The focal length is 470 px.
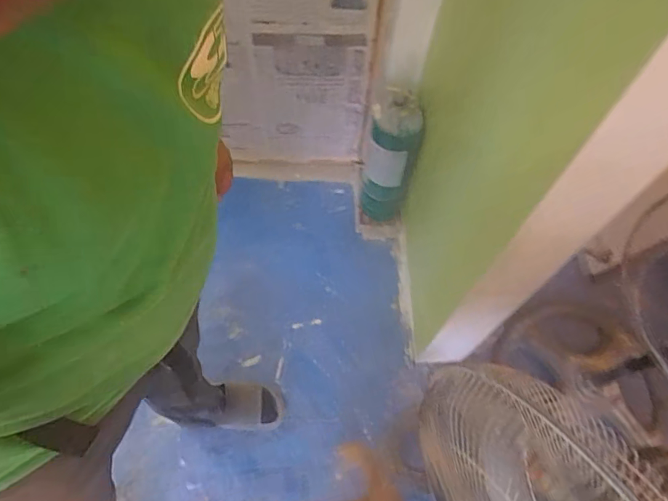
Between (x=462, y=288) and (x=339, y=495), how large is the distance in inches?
23.35

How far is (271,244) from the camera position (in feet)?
4.905

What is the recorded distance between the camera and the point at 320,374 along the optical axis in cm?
130.0

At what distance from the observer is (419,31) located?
1165 mm

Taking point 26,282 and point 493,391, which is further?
point 493,391

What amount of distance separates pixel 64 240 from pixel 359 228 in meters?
1.307

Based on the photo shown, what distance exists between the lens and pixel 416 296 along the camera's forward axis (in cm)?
134.0

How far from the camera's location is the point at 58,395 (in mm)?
347

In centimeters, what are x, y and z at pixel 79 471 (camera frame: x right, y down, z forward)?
(-30.0, 26.1, 55.2)

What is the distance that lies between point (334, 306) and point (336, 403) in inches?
11.18

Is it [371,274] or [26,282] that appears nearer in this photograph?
[26,282]

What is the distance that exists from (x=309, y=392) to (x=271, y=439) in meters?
0.155

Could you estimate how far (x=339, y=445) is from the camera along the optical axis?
1.215 meters

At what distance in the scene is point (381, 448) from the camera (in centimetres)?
120.9

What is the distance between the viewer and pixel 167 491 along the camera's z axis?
115.6 cm

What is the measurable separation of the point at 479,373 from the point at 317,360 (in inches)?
34.86

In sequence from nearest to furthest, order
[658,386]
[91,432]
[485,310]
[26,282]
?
1. [26,282]
2. [91,432]
3. [485,310]
4. [658,386]

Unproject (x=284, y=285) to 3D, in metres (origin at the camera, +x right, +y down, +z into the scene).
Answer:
(-0.153, 0.107, 1.438)

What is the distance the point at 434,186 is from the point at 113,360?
1.021 metres

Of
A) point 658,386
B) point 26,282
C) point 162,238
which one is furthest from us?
point 658,386

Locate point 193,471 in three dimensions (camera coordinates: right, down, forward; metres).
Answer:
(-0.349, 0.551, 1.166)

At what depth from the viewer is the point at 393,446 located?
3.966 ft
